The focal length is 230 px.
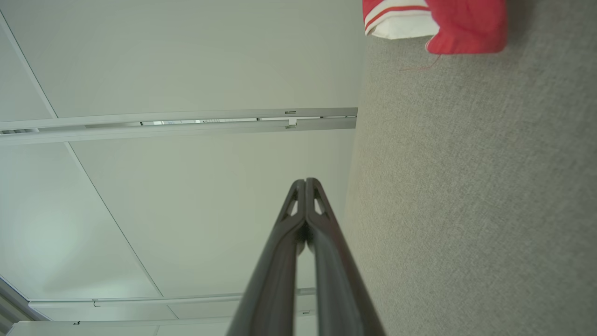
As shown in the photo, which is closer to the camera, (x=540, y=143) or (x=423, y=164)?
(x=540, y=143)

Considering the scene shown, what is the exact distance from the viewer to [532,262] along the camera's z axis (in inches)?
4.86

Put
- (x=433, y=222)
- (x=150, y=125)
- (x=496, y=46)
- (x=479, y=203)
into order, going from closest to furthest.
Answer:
(x=496, y=46)
(x=479, y=203)
(x=433, y=222)
(x=150, y=125)

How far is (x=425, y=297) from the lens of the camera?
0.224 metres

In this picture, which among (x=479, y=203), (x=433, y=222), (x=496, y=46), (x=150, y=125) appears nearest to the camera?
(x=496, y=46)

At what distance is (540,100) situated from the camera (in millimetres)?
116

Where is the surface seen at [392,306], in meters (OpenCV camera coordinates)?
(0.127, 0.190, 0.301)

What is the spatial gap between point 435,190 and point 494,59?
0.359 feet

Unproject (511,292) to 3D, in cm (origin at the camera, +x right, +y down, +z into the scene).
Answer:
(13.4, 8.0, 13.7)

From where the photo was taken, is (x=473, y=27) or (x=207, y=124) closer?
(x=473, y=27)

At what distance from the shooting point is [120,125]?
2.170ft

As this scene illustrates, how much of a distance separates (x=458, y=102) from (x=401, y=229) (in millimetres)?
154

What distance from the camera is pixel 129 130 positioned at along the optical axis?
661 millimetres

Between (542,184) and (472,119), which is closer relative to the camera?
(542,184)

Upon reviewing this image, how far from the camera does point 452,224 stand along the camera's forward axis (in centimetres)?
18.4

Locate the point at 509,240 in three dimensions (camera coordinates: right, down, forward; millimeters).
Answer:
(132, 47, 137)

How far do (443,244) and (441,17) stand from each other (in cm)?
17.3

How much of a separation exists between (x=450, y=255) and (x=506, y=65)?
0.146m

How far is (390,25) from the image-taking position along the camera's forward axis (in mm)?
205

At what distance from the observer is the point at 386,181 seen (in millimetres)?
304

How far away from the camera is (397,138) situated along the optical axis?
272 mm

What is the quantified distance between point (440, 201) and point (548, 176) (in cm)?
8.8

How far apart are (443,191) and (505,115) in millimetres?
78
